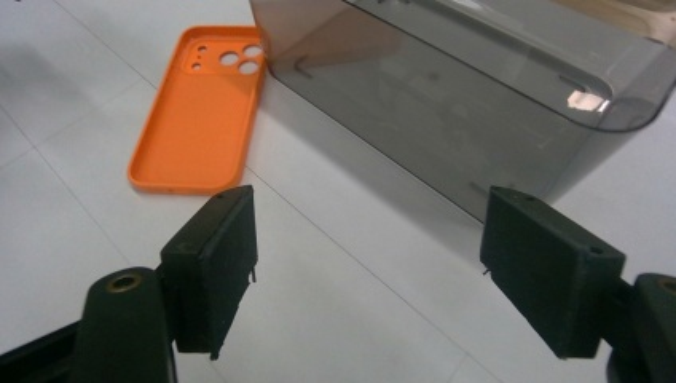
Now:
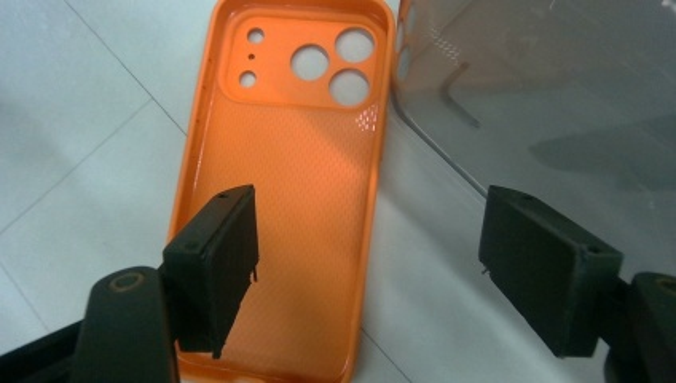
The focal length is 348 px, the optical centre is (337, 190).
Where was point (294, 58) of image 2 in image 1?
[221, 57]
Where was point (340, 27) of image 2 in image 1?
[245, 44]
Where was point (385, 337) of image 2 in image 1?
[259, 170]
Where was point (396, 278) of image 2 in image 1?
[267, 144]
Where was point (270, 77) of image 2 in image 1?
[207, 64]
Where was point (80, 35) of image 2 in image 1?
[106, 54]
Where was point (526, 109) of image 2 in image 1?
[335, 70]
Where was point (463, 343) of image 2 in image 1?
[301, 169]
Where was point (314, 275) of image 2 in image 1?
[223, 143]
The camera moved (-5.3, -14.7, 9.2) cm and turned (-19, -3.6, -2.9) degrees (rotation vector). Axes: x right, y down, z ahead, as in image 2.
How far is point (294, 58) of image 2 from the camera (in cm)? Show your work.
Same point in image 1: (221, 57)
Lens distortion: small
Without the rotation = (221, 57) rotated by (19, 3.6, 2.9) degrees = (234, -103)
Parallax in y = -103 - 58 = -161 px
Pixels from centre = -103 - 190 = -293 px
Depth = (focal length · move down - pixels from centre · move ahead) / parallax = (348 · (-14.7) - (-293) · 9.2) / (-161) = (-5115.6 - (-2695.6)) / (-161) = -2420 / (-161) = 15.0 cm
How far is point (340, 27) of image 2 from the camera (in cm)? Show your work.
Same point in image 1: (245, 44)
Lens distortion: small
Without the rotation = (245, 44) rotated by (19, 3.6, 2.9) degrees = (262, -122)
Parallax in y = -122 - 27 = -149 px
Pixels from centre = -122 - 190 = -312 px
Depth = (focal length · move down - pixels from centre · move ahead) / parallax = (348 · (-14.7) - (-312) · 9.2) / (-149) = (-5115.6 - (-2870.4)) / (-149) = -2245.2 / (-149) = 15.1 cm
